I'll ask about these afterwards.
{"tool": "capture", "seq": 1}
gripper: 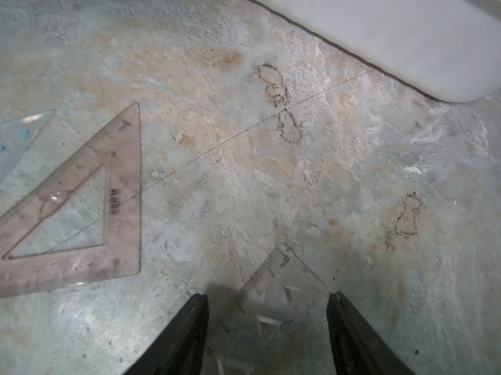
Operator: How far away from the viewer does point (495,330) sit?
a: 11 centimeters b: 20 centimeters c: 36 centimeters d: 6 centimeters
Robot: a: 11 centimeters
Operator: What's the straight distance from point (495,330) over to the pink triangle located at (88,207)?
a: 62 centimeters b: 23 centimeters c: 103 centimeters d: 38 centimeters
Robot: b: 23 centimeters
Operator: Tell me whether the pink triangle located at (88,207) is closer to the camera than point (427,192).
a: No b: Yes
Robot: b: Yes
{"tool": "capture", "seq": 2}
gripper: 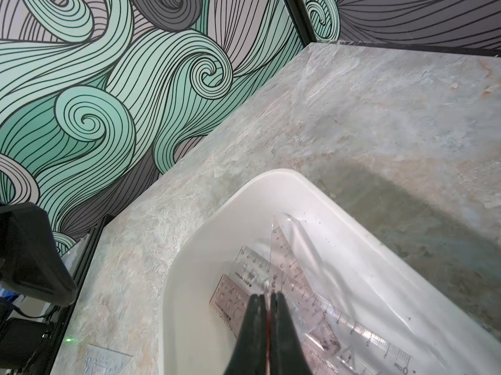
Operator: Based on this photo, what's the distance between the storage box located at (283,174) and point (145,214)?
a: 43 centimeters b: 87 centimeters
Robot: a: 43 centimeters
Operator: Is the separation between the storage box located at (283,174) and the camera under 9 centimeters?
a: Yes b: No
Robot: b: No
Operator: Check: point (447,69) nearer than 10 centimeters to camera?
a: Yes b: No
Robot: b: No
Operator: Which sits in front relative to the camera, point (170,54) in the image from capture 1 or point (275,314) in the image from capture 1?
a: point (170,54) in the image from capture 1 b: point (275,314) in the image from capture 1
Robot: b: point (275,314) in the image from capture 1
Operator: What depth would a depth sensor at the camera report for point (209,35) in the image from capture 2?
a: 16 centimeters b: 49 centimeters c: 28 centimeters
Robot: b: 49 centimeters
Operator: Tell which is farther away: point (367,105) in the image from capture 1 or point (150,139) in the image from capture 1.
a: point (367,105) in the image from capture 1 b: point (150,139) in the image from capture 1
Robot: a: point (367,105) in the image from capture 1
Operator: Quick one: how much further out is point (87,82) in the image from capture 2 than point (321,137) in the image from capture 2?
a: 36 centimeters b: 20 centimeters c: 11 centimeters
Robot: b: 20 centimeters
